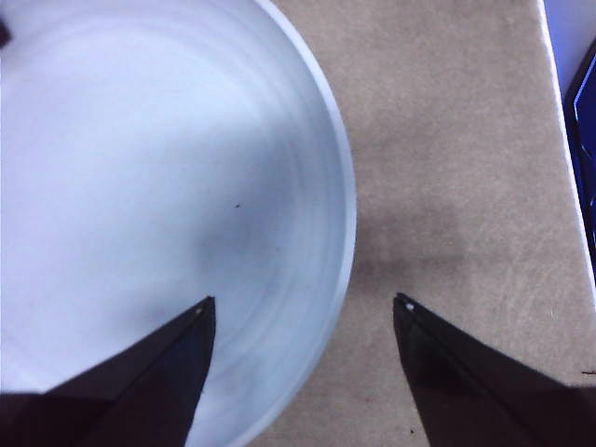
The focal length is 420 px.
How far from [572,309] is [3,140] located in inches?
12.05

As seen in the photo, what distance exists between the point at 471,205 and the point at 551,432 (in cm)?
21.7

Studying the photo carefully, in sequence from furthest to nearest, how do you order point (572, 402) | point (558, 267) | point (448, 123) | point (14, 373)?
point (448, 123), point (558, 267), point (14, 373), point (572, 402)

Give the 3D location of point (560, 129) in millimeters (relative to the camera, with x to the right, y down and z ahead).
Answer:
(143, -53, 238)

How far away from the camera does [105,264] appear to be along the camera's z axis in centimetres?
19.8

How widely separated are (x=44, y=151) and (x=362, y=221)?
19.5cm

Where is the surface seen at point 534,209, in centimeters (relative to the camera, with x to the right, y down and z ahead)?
(13.3, -0.9, 24.8)

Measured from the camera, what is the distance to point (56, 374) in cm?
19.3

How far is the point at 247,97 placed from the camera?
0.20 metres

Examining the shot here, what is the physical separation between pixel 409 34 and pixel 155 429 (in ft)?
0.89

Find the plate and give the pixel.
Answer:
(141, 186)

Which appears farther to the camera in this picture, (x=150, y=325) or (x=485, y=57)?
(x=485, y=57)

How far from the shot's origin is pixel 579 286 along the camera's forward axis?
0.24m

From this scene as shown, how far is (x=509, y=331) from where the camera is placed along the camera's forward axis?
0.26 m

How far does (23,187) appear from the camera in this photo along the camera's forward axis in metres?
0.19

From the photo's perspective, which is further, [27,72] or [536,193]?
[536,193]

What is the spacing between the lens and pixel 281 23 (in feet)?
0.64

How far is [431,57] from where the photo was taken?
271 mm
